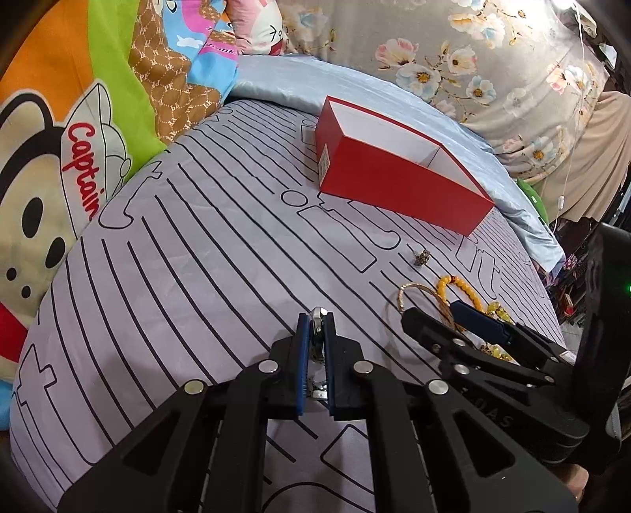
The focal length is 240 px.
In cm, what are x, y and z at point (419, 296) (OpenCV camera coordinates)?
(8.9, 3.5, 19.3)

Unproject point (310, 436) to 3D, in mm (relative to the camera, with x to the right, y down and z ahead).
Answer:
(-3, 96, 104)

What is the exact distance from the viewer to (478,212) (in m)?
0.261

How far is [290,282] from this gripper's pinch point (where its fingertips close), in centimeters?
4.0

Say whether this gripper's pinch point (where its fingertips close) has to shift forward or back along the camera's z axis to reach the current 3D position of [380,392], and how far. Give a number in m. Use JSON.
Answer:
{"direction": "back", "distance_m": 0.069}

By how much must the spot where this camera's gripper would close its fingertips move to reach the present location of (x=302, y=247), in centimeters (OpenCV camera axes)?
(-1.0, -4.2, 5.4)

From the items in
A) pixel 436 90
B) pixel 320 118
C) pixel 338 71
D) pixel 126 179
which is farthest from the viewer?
pixel 436 90

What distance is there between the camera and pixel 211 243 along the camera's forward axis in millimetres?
159

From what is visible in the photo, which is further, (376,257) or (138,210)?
(376,257)

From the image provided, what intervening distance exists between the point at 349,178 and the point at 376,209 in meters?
0.048

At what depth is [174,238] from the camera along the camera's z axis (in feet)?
0.493

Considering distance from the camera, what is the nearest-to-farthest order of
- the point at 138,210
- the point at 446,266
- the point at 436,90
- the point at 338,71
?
the point at 138,210
the point at 446,266
the point at 338,71
the point at 436,90

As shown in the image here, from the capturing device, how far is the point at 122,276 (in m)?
0.119

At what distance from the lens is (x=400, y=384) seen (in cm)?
6.4

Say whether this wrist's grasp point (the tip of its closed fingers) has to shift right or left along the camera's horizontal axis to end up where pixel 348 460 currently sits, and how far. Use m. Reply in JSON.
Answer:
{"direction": "right", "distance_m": 0.019}

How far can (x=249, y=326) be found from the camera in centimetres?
13.3

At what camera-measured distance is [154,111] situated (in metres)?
0.227

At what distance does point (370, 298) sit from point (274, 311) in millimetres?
73

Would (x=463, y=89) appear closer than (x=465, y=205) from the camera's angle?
No

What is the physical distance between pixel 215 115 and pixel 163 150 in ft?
0.428

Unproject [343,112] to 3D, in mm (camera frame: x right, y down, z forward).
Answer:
(44, -223, 329)

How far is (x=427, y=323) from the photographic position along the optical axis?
132 millimetres

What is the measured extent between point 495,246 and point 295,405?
15.73 inches

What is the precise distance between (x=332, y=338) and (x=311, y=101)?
0.416m

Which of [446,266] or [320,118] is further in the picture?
[320,118]

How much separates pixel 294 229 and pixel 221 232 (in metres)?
0.057

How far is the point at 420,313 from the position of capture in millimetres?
138
